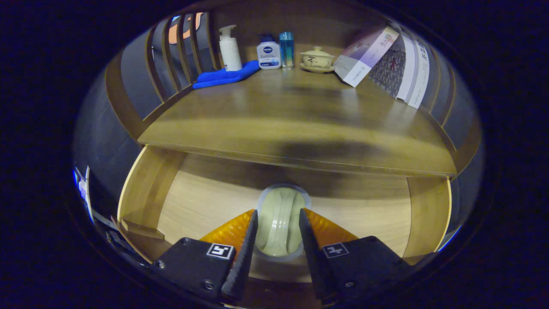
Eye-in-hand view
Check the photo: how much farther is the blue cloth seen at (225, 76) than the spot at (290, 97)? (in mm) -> Roughly 70 millimeters.
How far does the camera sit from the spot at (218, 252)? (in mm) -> Roughly 53 millimeters.
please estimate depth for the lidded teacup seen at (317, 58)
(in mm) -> Roughly 218 millimeters.
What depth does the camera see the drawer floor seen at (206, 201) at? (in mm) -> Roughly 204 millimeters.
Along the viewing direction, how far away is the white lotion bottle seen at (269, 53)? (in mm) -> Roughly 255 millimeters.
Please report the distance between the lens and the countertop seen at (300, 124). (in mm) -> Roughly 125 millimeters.
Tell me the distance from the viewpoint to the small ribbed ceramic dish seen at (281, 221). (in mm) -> Roughly 146 millimeters.
